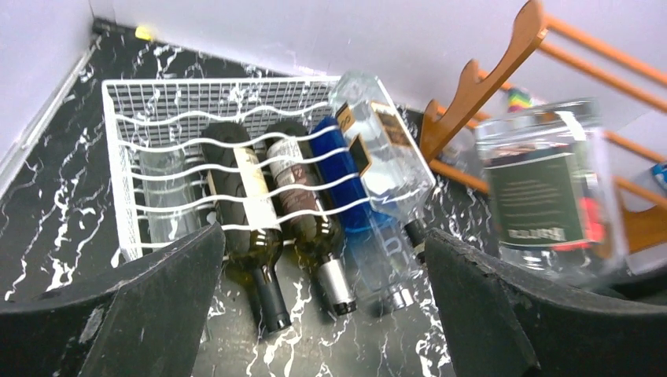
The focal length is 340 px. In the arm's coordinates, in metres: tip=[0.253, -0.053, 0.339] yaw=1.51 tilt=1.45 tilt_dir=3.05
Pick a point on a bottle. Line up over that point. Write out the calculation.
Bottle: at (253, 245)
Where the gripper would land: (240, 343)
Offset right in the image ≈ -0.005 m (measured parallel to the ground, though from here the point appears right of the landing spot)
Offset up in the image ≈ 0.103 m
Image right, in the arm's axes = (cos(yaw), sin(yaw)) = (cos(1.51), sin(1.51)) = (0.061, 0.998)
Image up, in the arm's axes = (-sin(yaw), cos(yaw)) = (-0.998, 0.061)
Move = offset right * image right + offset up * image up = -0.005 * (0.061, 0.998) + 0.103 * (-0.998, 0.061) = (-0.103, 0.001) m
Goal = tip + move = (0.253, -0.053) + (-0.103, 0.001) = (0.150, -0.052) m
Distance to move = sqrt((-0.103)^2 + 0.001^2) = 0.103 m
Lined up before the move (within 0.02 m)? 0.103 >= 0.02, so no
